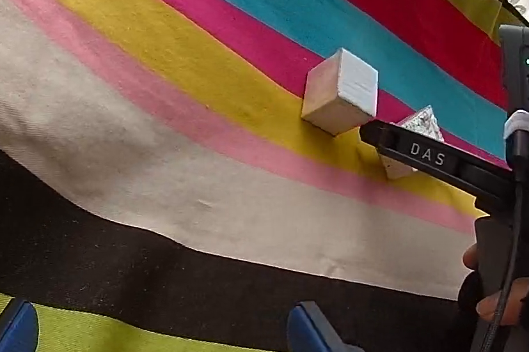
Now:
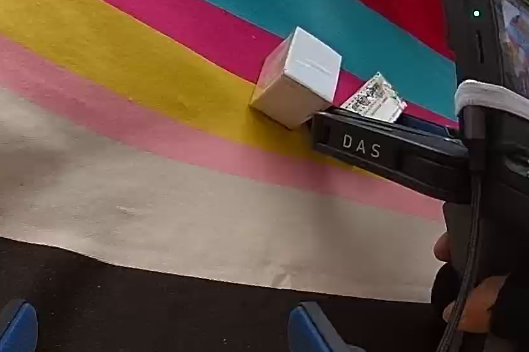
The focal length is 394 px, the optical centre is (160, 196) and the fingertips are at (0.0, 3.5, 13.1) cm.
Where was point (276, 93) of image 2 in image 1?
[327, 109]
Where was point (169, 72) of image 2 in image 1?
[237, 85]
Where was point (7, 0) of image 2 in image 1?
[107, 6]
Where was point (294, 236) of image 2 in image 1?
[343, 235]
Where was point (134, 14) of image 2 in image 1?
[209, 30]
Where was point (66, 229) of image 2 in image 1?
[155, 215]
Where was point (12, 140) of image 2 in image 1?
[115, 130]
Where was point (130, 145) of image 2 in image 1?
[206, 147]
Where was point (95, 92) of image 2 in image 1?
[179, 97]
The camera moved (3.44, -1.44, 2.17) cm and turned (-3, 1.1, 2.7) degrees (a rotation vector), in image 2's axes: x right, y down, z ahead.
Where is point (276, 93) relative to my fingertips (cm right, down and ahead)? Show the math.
Match in image 1: (327, 109)
Lens distortion: too large to triangulate
Depth by eye ≈ 21.0 cm
Right of the camera ≈ 6.6 cm
Down from the camera ≈ -5.8 cm
Offset = (right, down, depth) - fingertips = (6.6, -5.8, 21.0) - (0.0, 3.5, 13.1) = (6.6, -9.3, 7.9) cm
If I closed now, would that point be between the fingertips? no
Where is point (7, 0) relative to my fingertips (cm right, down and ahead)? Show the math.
Match in image 1: (107, 6)
Lens distortion: too large to triangulate
Depth by eye ≈ 15.1 cm
Right of the camera ≈ -6.8 cm
Down from the camera ≈ -8.8 cm
Offset = (right, down, depth) - fingertips = (-6.8, -8.8, 15.1) - (0.0, 3.5, 13.1) = (-6.8, -12.3, 2.0) cm
If I closed now, would that point be between the fingertips? no
